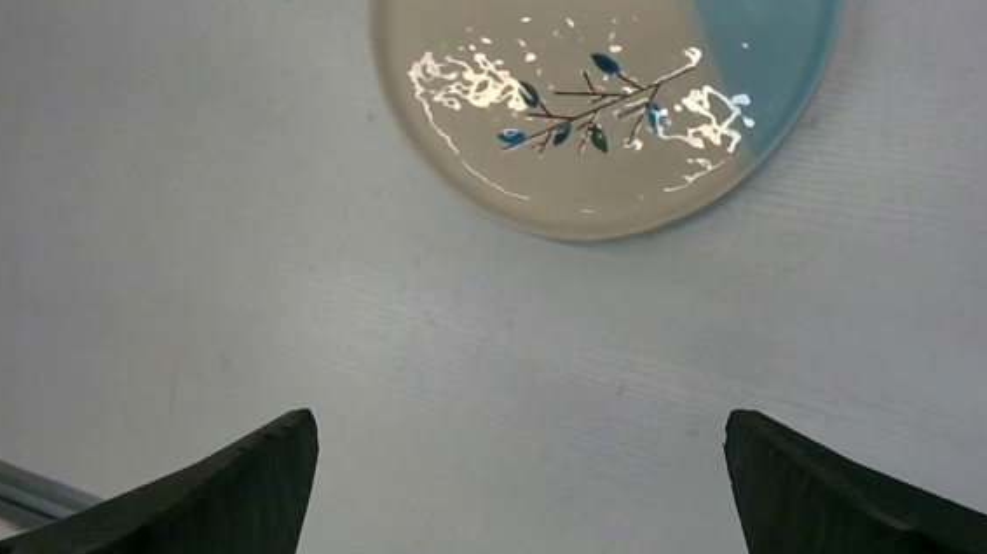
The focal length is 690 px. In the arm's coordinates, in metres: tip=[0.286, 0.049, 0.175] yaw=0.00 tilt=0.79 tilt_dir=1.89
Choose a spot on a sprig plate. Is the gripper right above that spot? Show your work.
Sprig plate: at (605, 56)
Where the gripper would land: (637, 332)
Offset right in the image ≈ -0.014 m
Offset up in the image ≈ 0.125 m
Image right, in the arm's axes = (cos(yaw), sin(yaw)) = (cos(0.00), sin(0.00)) = (1.000, 0.000)
Image up, in the arm's axes = (-sin(yaw), cos(yaw)) = (0.000, 1.000)
Move = offset right × image right + offset up × image up = -0.014 × (1.000, 0.000) + 0.125 × (0.000, 1.000) = (-0.014, 0.125) m
New position = tip + move = (0.286, 0.049) + (-0.014, 0.125) = (0.272, 0.174) m
Length of the move = √((-0.014)² + 0.125²) = 0.126 m
Lined up (within 0.02 m)? 0.126 ≥ 0.02, so no
